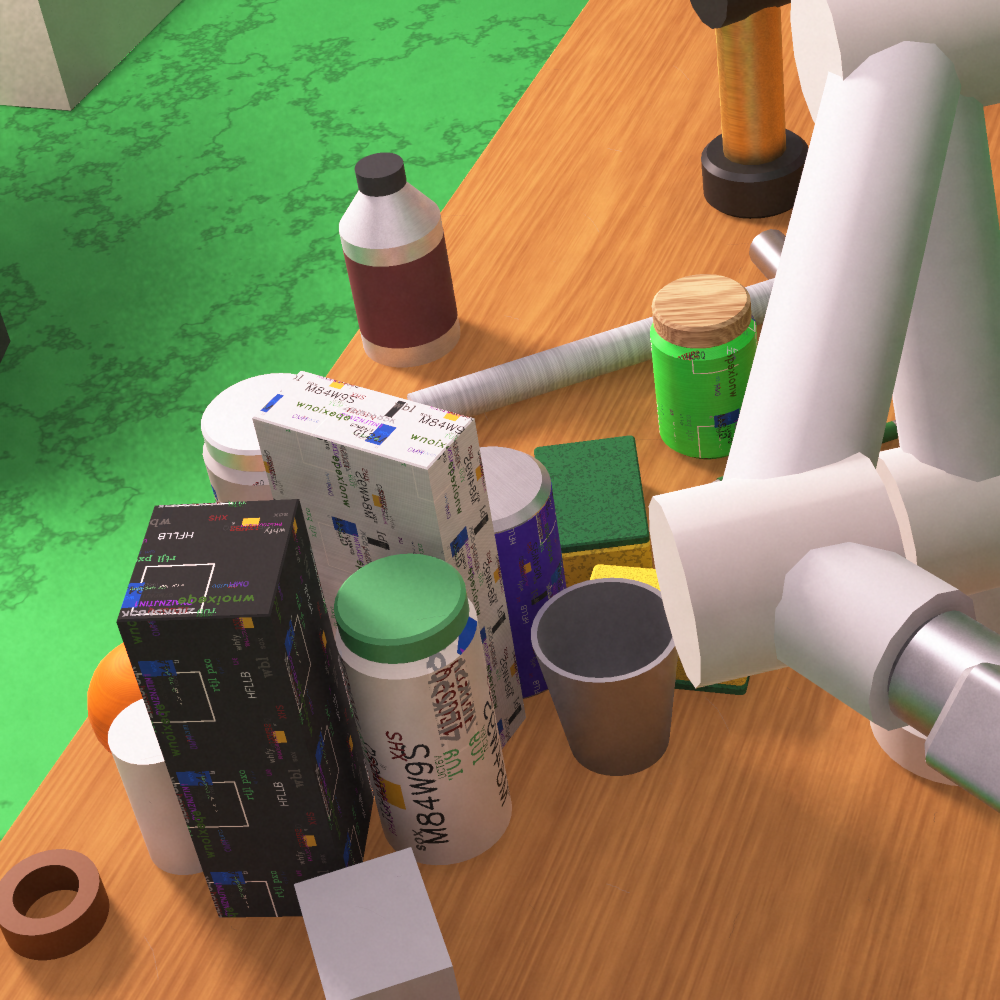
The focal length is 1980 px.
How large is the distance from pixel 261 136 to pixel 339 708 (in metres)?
2.107

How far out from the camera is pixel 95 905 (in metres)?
0.932

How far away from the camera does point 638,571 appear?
1037 millimetres

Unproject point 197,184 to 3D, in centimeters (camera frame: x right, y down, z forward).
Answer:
(-43.2, -45.1, 282.3)

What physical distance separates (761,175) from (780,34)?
0.305 feet

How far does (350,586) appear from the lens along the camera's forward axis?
0.876m

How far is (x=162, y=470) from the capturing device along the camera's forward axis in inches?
91.29

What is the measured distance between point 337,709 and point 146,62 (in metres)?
2.416

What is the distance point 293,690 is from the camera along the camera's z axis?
83.4 centimetres

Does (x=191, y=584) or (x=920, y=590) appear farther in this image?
(x=191, y=584)

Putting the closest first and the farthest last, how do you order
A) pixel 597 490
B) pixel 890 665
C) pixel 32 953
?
pixel 890 665
pixel 32 953
pixel 597 490

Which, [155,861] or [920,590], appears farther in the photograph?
[155,861]

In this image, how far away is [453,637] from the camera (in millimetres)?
858

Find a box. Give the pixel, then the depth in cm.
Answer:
(247, 699), 83.5 cm

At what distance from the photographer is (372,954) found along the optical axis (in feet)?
2.774

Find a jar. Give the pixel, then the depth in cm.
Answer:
(423, 707), 86.8 cm

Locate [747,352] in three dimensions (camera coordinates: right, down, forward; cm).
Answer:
(13.9, -8.3, 110.7)

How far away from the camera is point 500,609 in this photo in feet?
3.131

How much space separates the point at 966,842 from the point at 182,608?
0.378m
